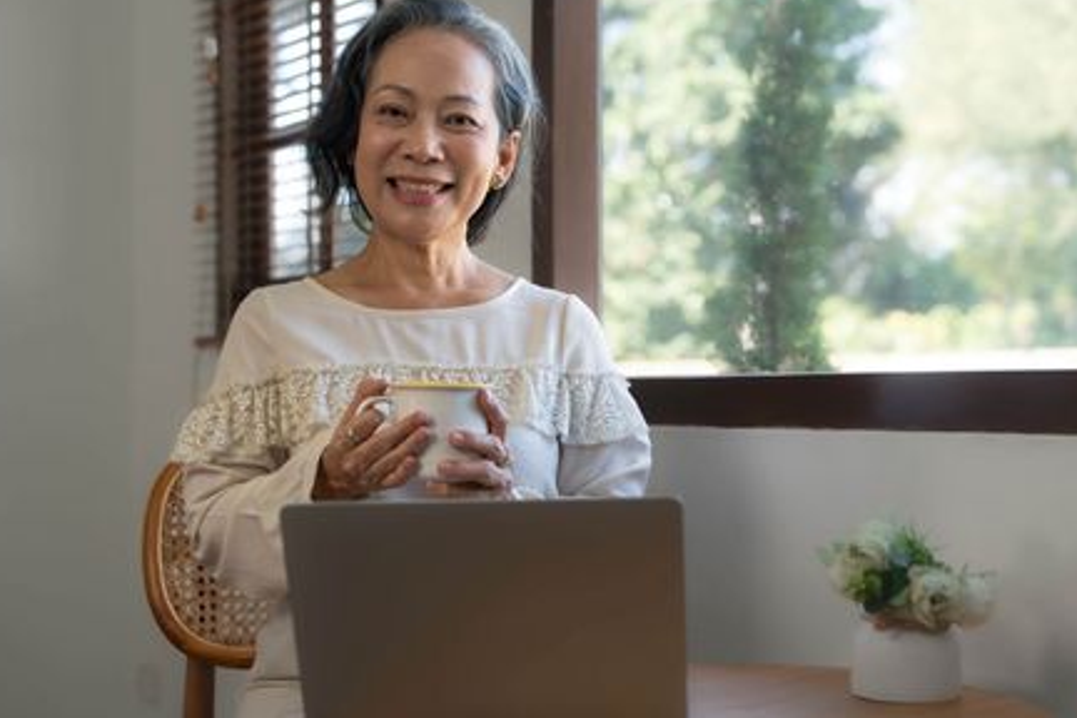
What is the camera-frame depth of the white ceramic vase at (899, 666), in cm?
160.8
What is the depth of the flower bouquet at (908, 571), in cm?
162.9
